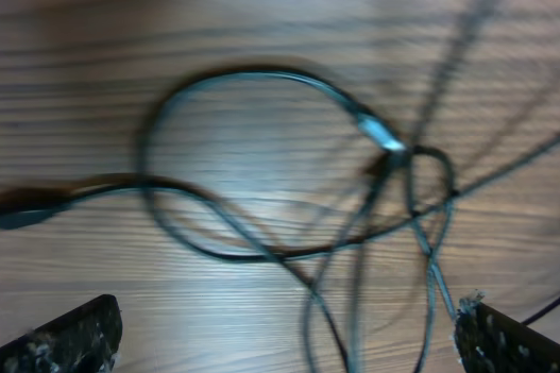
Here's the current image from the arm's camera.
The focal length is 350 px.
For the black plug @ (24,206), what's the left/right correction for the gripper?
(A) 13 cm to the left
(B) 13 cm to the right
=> A
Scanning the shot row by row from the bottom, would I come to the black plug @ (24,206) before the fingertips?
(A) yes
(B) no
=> B
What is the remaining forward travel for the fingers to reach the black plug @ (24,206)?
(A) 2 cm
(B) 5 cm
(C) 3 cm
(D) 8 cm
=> D
